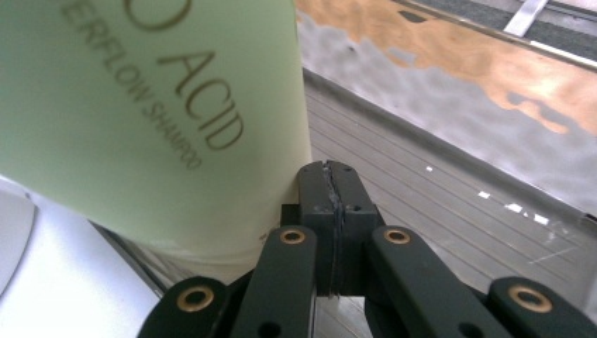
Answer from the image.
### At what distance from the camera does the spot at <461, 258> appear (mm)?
It's roughly 153 millimetres from the lens.

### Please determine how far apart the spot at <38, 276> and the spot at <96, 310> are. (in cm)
roughly 4.3 centimetres

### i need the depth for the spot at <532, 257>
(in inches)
Somewhere near 5.9 inches.

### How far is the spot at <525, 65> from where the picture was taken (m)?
0.125 metres, roughly.

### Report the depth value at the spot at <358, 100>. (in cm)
It's 20.6 centimetres away.

